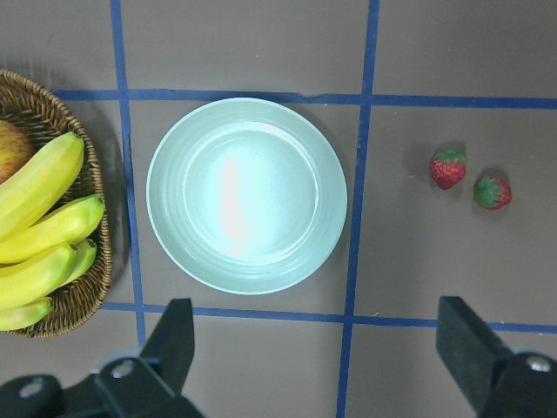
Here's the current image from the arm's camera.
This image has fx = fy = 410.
The strawberry seen at [447, 167]: how far in front of the fingers, along the direction the hand points?
23.1cm

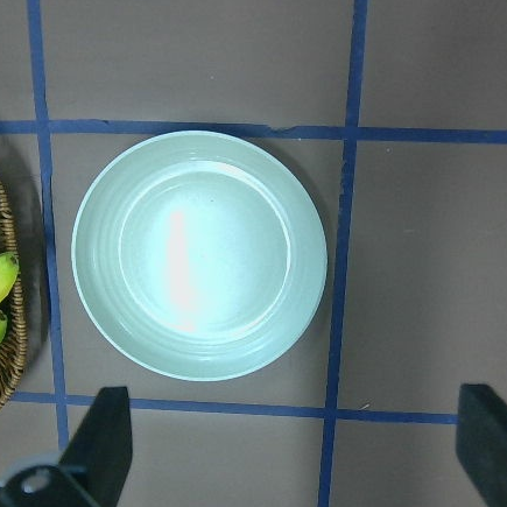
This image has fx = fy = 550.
The plate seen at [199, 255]: how far in front of the fingers, along the direction the hand points?
28.0cm

